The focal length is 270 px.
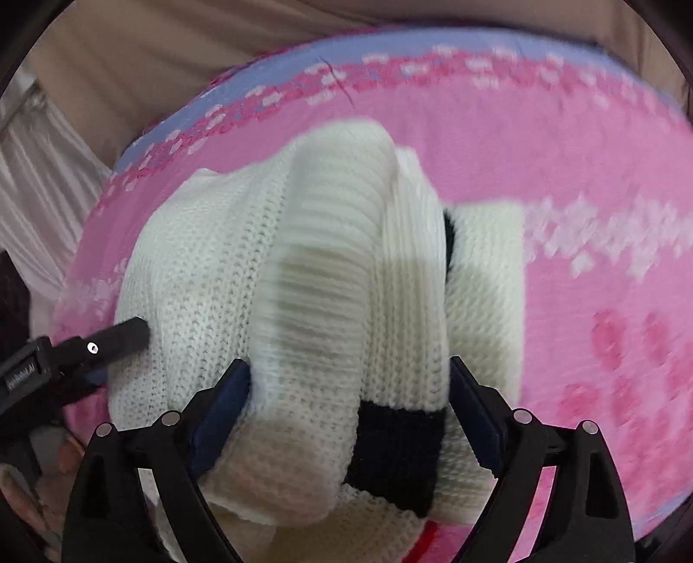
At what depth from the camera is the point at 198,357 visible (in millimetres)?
109

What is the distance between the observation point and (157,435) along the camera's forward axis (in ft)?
0.173

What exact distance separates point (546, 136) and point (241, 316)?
0.909 ft

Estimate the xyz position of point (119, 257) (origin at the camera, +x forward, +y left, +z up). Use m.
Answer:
(0.260, 0.309, 0.043)

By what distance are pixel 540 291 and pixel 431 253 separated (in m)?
0.077

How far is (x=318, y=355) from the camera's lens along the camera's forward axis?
93 millimetres

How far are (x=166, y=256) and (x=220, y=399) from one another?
102mm

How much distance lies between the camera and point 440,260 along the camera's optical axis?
115mm

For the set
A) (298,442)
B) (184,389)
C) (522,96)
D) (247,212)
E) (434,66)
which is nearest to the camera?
(298,442)

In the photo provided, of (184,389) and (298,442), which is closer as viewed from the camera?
(298,442)

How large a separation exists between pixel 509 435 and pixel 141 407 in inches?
6.87

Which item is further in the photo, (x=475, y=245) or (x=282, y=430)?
(x=475, y=245)

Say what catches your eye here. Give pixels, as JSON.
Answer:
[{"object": "black band", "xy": [396, 455]}]

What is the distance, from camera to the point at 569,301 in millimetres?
118

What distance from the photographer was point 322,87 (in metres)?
0.269

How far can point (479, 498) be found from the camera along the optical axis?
7.8cm

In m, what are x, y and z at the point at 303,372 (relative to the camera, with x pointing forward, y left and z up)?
(0.092, 0.016, -0.030)

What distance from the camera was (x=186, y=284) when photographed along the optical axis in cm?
12.1
